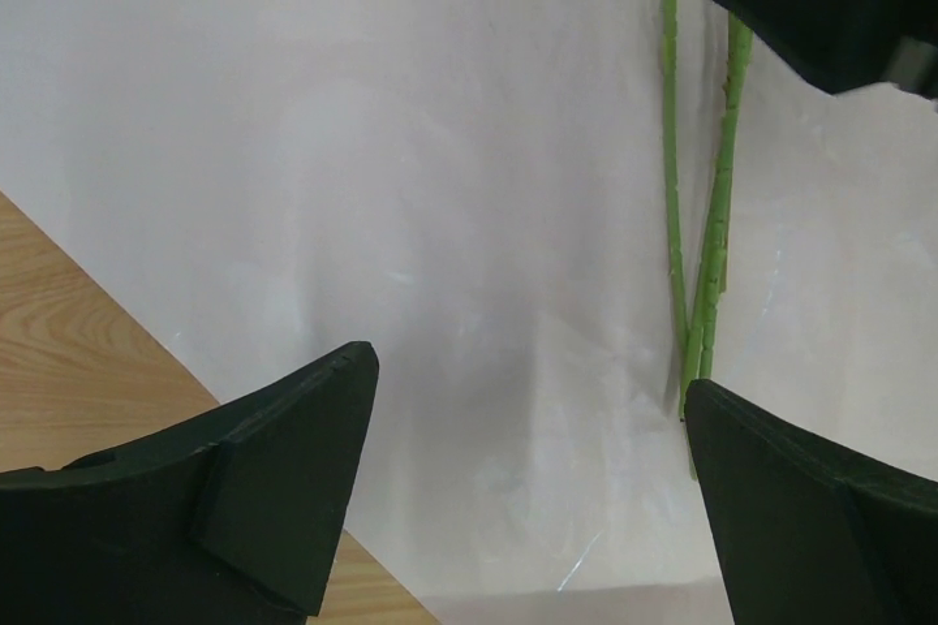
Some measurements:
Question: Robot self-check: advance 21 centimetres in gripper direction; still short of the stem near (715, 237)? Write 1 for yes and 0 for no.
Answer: 0

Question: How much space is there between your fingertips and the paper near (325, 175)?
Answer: 12.4 centimetres

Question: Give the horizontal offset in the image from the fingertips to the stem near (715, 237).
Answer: right by 8.3 centimetres

